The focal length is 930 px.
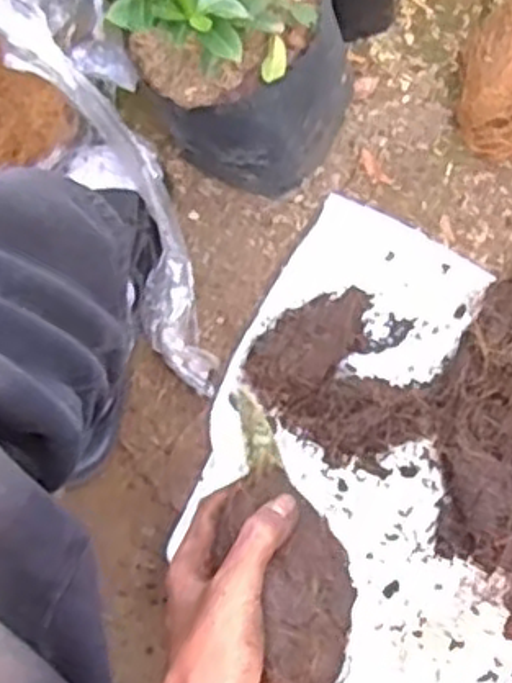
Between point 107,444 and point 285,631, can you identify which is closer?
point 285,631

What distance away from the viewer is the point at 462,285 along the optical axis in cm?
76.0

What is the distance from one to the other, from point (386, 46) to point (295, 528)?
0.51 m

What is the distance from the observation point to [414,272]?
2.499ft

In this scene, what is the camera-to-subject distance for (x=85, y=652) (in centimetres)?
40.7

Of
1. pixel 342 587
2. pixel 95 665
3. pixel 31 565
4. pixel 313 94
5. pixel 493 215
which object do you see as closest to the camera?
pixel 31 565

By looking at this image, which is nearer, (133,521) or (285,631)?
(285,631)

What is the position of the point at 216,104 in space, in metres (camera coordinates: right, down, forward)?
(-0.026, -0.164, 0.643)

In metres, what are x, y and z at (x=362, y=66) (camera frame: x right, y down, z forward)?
(0.094, -0.242, 0.809)

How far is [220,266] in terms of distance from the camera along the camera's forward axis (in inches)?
30.54

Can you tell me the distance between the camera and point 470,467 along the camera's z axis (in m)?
0.68

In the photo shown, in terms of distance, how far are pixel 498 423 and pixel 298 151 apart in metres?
0.26

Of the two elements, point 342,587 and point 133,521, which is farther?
point 133,521

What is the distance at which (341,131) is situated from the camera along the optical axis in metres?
0.80

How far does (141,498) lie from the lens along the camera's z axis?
0.73 metres

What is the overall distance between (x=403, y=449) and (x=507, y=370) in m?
0.11

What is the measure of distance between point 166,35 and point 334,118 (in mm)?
148

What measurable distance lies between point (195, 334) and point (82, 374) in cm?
33.4

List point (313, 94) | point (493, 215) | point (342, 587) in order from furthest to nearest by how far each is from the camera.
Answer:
point (493, 215)
point (313, 94)
point (342, 587)

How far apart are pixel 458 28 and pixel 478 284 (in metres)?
0.24

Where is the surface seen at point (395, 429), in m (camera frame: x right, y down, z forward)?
(0.107, 0.067, 0.708)

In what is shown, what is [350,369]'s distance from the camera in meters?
0.75

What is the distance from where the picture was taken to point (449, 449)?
2.253 feet
